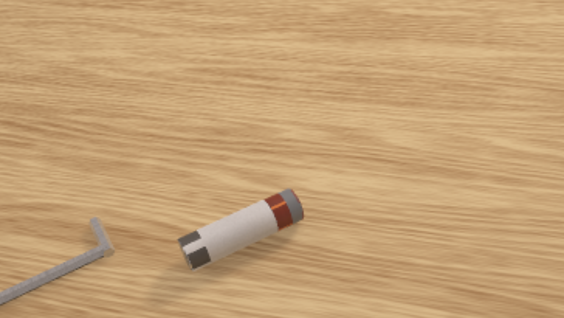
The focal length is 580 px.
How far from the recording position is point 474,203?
240 mm

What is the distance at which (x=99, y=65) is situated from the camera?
344 mm

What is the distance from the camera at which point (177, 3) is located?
38.9cm

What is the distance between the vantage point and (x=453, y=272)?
21.7 cm

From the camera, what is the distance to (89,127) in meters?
0.302

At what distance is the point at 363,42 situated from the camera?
334 millimetres

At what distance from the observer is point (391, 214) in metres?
0.240

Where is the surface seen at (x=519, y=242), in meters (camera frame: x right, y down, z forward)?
(0.091, 0.032, 0.224)

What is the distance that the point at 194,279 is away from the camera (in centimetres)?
22.5

